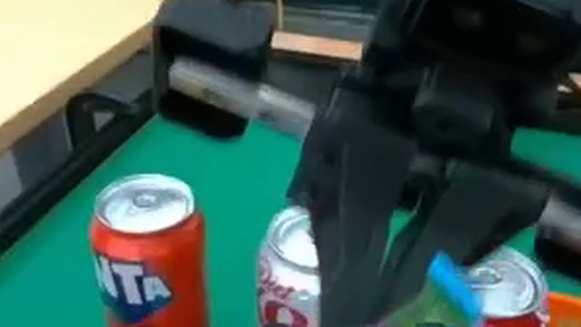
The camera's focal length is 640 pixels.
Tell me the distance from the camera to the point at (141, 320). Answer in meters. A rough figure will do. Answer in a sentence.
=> The range from the camera to the point at (141, 320) is 0.35 metres.
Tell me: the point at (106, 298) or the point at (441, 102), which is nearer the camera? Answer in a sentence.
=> The nearer to the camera, of the point at (106, 298) and the point at (441, 102), is the point at (441, 102).
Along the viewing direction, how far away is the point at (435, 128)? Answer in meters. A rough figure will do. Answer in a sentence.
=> The range from the camera to the point at (435, 128) is 0.20 metres.
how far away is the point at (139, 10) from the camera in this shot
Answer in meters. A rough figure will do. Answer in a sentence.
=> The point at (139, 10) appears at a camera distance of 0.92 metres.
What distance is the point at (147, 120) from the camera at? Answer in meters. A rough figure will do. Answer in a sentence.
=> Seen from the camera, the point at (147, 120) lies at a depth of 0.69 metres.
